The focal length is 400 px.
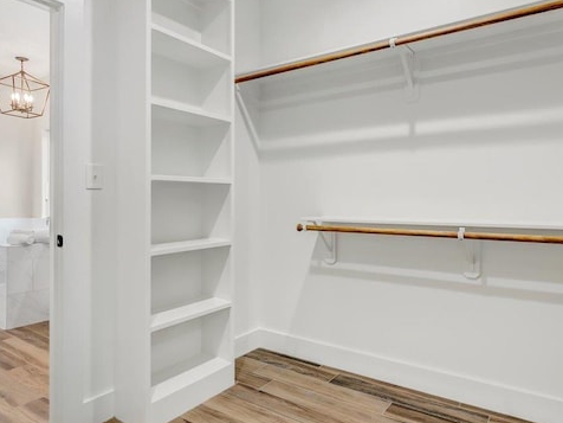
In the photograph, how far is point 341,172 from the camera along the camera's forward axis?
2403 mm

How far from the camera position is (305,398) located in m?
2.10

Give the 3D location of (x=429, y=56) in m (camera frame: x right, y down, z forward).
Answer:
(0.77, -0.80, 2.03)

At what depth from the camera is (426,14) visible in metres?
2.04

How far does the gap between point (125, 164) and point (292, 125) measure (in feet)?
3.61

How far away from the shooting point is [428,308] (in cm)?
210

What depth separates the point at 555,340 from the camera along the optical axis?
69.3 inches

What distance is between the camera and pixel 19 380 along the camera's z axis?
2.46 metres

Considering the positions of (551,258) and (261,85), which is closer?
(551,258)

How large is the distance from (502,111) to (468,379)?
51.8 inches

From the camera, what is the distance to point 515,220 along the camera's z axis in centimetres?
183

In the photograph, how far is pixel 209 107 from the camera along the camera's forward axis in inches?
92.5

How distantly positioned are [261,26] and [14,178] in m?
3.95

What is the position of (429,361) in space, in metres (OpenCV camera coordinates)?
(0.78, 0.79, 2.11)

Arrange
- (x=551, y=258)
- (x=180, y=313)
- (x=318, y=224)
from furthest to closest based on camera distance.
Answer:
(x=318, y=224) → (x=180, y=313) → (x=551, y=258)

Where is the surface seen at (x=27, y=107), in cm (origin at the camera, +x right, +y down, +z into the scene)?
(-250, -103, 413)

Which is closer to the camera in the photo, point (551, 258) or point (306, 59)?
point (551, 258)

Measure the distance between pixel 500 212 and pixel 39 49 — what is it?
4.38 metres

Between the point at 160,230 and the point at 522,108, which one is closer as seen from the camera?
the point at 522,108

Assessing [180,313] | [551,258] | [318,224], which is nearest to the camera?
[551,258]

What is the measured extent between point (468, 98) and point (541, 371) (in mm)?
1319

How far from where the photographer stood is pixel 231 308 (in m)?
2.28

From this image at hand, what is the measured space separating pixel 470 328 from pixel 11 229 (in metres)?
5.21
